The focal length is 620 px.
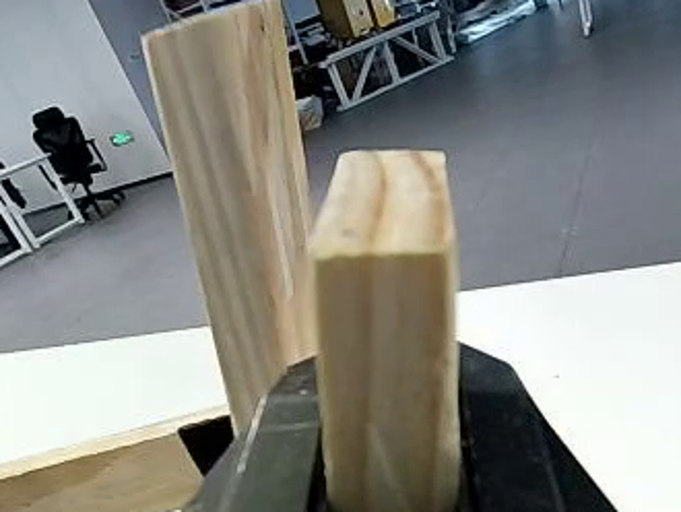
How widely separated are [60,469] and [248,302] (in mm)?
100

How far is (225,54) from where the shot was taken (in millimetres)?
111

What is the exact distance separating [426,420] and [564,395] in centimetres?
30.9

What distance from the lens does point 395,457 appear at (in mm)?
61

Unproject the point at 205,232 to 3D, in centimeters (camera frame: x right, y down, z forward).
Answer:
(-2.5, -0.4, 11.9)

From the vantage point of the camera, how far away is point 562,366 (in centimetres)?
36.6

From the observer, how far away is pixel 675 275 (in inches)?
16.14

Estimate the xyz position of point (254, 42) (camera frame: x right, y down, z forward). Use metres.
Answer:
(-0.015, -0.037, 0.117)

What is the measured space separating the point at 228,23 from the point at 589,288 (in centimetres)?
38.5

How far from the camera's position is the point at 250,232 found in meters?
0.119

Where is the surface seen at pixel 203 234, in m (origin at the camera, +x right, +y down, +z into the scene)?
(-0.025, -0.004, 0.120)

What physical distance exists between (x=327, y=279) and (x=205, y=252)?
2.64 inches

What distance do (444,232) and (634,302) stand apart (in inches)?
15.17

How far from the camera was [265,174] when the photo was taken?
11.8 centimetres

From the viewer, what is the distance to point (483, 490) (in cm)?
6.0

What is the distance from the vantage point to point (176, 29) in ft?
0.356

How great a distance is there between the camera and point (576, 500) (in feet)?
0.192
